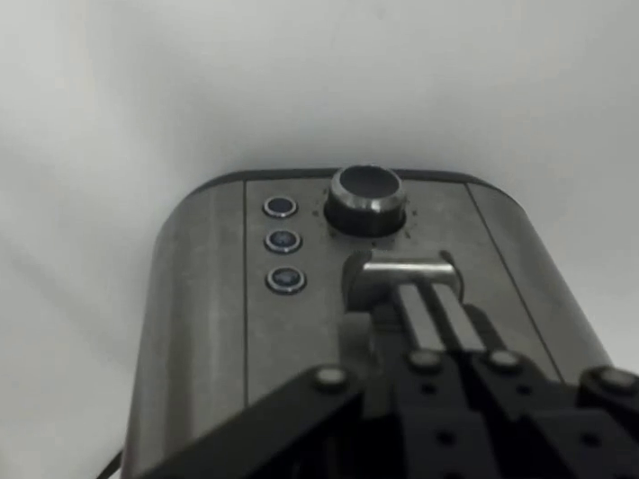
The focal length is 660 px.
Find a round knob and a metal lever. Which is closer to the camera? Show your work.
Round knob: pixel (365, 199), depth ≈ 19.9 cm
Metal lever: pixel (406, 269), depth ≈ 17.4 cm
Compare the depths: 17.4 < 19.9
Closer: metal lever
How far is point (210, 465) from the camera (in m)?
0.10
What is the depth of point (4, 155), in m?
0.25
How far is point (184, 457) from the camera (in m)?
0.10
